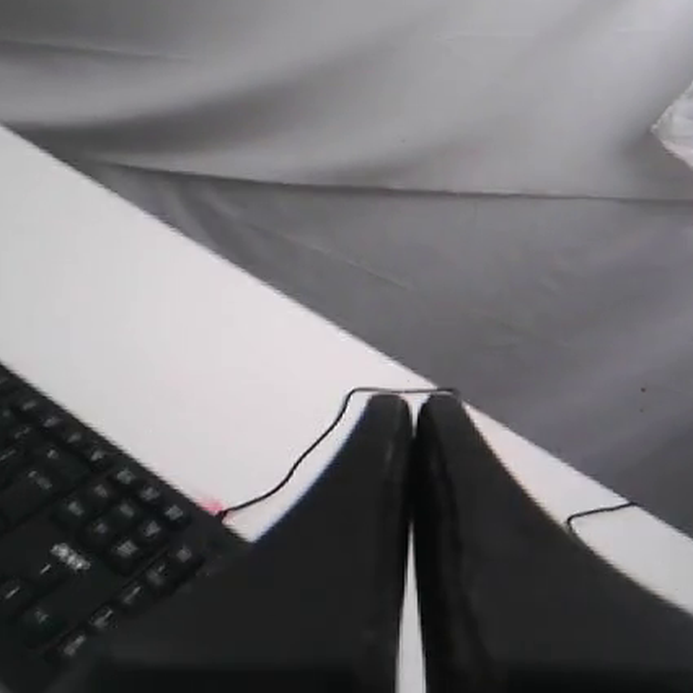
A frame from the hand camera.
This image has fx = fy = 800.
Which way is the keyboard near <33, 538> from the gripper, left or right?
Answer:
Left.
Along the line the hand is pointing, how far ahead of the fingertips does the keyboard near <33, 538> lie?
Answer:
248mm.
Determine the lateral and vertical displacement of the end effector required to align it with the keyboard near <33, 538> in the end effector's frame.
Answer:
191mm to the left, then 205mm down.
